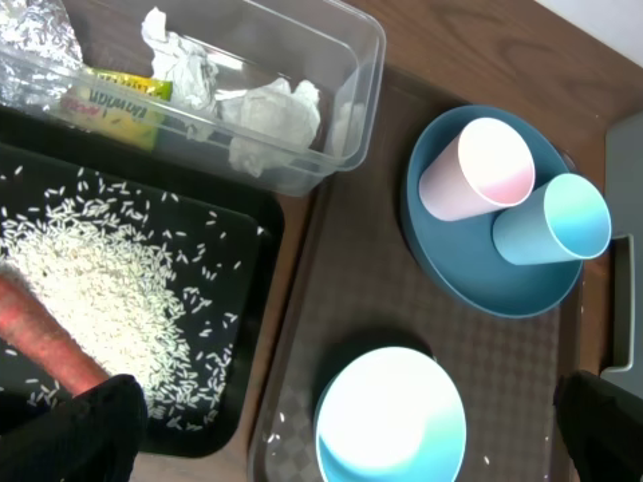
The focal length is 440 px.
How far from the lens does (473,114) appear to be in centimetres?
40.8

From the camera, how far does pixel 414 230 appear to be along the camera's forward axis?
374 mm

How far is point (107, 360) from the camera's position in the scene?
30.0 cm

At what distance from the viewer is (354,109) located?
0.332 m

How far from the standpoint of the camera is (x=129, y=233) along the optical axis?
329 mm

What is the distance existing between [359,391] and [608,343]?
30.6cm

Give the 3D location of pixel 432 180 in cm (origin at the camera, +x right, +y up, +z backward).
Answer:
(9.7, 5.3, -37.7)

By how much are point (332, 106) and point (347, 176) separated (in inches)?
2.57

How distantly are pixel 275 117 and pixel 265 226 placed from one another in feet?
0.290

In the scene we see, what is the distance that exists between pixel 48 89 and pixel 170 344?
18.3 cm

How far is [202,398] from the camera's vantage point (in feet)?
1.044

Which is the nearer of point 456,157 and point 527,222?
point 456,157

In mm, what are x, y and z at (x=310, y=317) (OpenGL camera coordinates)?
(-9, -63, -357)

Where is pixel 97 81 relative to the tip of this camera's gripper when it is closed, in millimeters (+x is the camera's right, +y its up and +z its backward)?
(-133, 126, -161)

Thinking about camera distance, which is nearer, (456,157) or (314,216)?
(456,157)

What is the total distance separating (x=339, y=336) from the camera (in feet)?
1.183

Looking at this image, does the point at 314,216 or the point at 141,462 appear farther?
the point at 314,216

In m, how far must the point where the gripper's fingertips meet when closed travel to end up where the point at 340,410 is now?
0.263

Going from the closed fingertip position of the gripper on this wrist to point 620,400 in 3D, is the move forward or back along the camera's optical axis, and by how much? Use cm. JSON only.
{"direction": "back", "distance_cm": 2.1}

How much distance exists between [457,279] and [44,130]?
35.5 cm

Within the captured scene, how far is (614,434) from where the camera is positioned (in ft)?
0.242

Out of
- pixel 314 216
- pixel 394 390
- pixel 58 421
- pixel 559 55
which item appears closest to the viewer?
pixel 58 421

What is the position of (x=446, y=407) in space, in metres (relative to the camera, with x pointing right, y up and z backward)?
(0.099, -0.131, -0.335)

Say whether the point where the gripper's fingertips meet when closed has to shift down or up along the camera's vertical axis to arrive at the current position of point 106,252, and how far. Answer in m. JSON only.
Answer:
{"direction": "up", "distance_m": 0.026}

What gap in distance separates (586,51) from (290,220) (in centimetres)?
48.8

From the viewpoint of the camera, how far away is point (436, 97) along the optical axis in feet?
1.481

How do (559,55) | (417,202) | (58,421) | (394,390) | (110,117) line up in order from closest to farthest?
(58,421) < (110,117) < (394,390) < (417,202) < (559,55)
